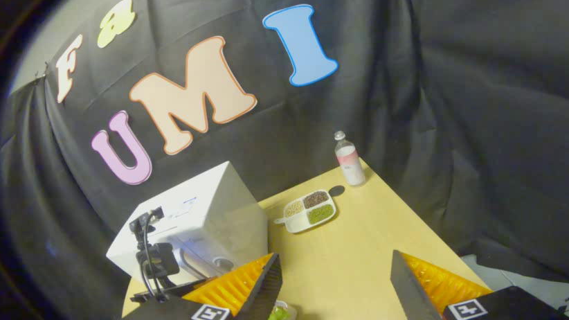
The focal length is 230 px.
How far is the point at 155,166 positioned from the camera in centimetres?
72.4

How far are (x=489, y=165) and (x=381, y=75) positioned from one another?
0.546 m

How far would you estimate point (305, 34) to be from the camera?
0.580m

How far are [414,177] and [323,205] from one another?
0.487 m

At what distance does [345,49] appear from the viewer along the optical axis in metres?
0.609

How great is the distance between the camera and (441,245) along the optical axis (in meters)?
0.331

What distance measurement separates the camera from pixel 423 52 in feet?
1.951

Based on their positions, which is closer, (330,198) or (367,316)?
(367,316)

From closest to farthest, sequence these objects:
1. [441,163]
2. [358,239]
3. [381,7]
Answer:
[358,239]
[381,7]
[441,163]

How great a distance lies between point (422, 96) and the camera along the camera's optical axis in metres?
0.700

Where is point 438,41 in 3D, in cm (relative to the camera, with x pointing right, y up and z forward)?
(48.2, 46.7, 50.7)

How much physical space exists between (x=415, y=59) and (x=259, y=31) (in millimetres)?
546

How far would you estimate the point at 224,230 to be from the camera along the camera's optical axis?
1.361ft

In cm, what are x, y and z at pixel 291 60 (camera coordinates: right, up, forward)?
(0.8, 34.1, 61.7)

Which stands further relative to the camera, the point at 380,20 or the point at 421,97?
the point at 421,97

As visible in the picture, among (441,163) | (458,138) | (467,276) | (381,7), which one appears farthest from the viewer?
(441,163)

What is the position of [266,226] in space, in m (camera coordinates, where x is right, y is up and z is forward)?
(-0.062, -0.226, 0.644)

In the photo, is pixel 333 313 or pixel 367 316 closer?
pixel 367 316

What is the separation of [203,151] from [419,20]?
0.914m

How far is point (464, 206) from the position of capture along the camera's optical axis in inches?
29.07

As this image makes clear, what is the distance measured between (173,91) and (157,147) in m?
0.224

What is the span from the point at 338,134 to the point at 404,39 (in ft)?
1.558

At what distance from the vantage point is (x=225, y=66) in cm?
60.0
